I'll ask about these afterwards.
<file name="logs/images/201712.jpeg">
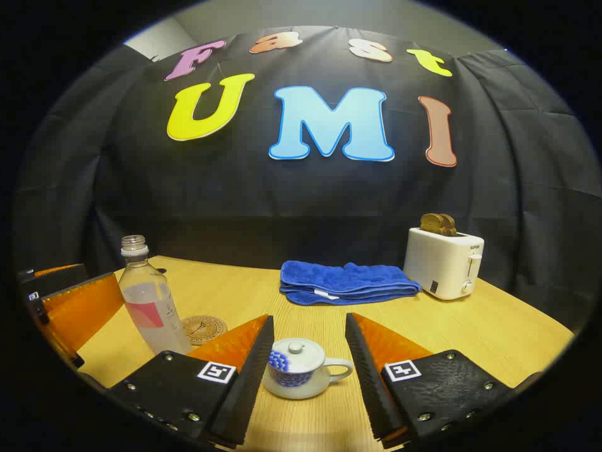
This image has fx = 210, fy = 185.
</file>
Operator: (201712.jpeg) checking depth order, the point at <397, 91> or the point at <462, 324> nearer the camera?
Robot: point at <462, 324>
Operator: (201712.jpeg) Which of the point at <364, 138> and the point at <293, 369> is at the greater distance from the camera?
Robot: point at <364, 138>
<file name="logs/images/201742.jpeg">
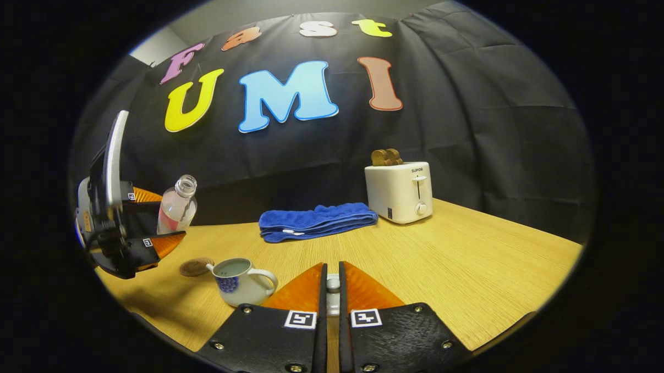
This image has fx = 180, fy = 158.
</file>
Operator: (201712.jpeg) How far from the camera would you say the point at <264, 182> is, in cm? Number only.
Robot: 60
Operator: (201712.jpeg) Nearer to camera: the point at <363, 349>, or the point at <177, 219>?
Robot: point at <363, 349>
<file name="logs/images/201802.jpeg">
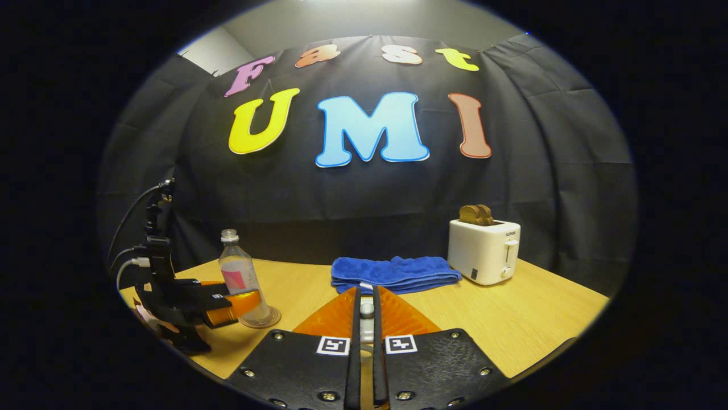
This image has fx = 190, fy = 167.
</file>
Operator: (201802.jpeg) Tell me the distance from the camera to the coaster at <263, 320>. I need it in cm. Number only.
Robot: 24
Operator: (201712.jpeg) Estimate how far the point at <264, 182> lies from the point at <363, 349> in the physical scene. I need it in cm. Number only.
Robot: 58
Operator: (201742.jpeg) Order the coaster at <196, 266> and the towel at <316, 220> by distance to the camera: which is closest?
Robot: coaster
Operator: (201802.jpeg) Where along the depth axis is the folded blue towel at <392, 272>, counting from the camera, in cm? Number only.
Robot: 46
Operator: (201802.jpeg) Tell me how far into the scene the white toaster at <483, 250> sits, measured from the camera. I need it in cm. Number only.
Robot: 34
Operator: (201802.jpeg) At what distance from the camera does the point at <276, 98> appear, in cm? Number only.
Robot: 60
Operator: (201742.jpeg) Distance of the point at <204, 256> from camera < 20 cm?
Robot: nope
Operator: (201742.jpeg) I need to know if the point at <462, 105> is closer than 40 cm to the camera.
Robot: nope
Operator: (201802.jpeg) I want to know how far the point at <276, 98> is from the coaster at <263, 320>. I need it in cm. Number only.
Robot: 91
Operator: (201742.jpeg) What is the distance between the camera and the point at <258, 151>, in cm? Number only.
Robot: 60
